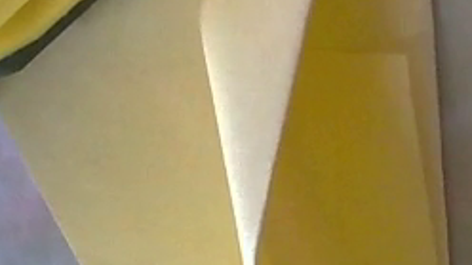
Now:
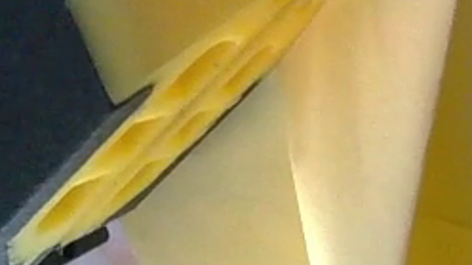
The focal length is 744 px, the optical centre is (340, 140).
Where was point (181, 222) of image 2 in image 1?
[75, 108]
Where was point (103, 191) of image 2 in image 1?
out of view
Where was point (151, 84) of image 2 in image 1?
out of view
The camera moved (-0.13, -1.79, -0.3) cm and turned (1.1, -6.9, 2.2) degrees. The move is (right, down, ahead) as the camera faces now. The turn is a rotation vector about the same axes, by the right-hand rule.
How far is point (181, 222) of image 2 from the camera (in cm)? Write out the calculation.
Match in image 1: (75, 108)
Lens distortion: small
Corrected for the turn = (75, 108) rotated by (-1.1, 6.9, -2.2) degrees = (172, 131)
Parallax in y = 131 - 222 = -91 px
Pixels from centre = 131 - 140 = -9 px
Depth = (focal length * move down - pixels from centre * move ahead) / parallax = (744 * (-1.79) - (-9) * (-0.3)) / (-91) = (-1331.76 - 2.7) / (-91) = -1334.46 / (-91) = 14.7 cm
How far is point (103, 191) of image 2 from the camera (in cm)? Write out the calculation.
Match in image 1: out of view, so can't triangulate
Depth by eye: about 9.6 cm
